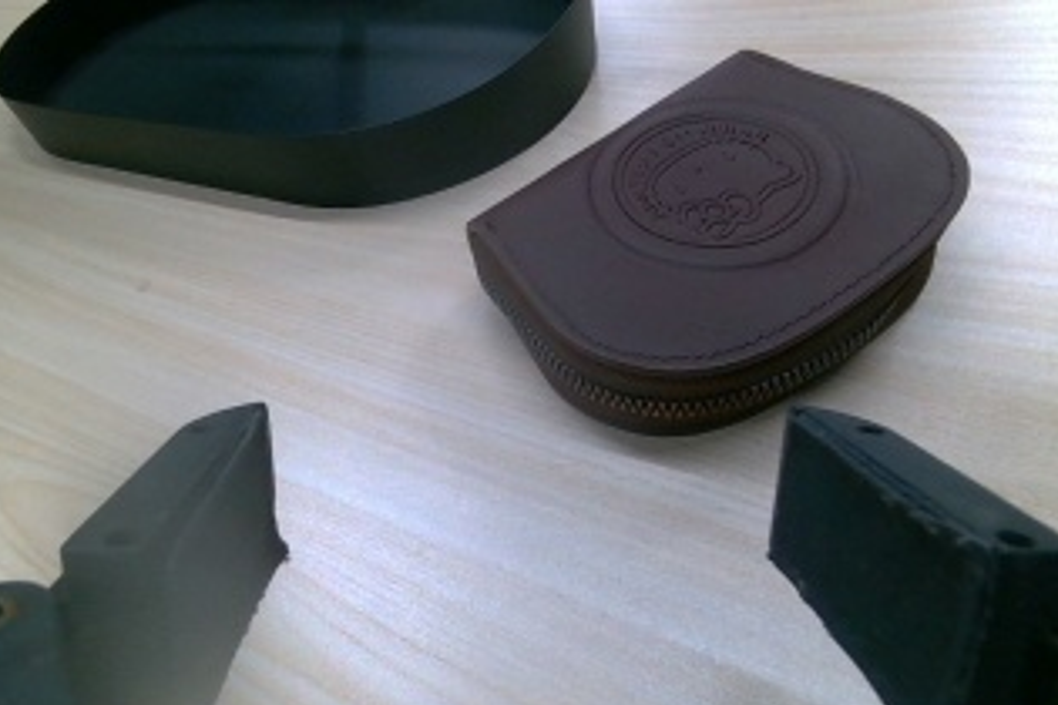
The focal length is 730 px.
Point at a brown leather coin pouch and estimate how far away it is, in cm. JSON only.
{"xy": [710, 256], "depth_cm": 16.5}
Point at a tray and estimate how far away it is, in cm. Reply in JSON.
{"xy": [303, 102], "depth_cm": 30.3}
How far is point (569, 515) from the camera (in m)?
0.16
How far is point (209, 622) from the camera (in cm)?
7.6
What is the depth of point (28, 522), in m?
0.20
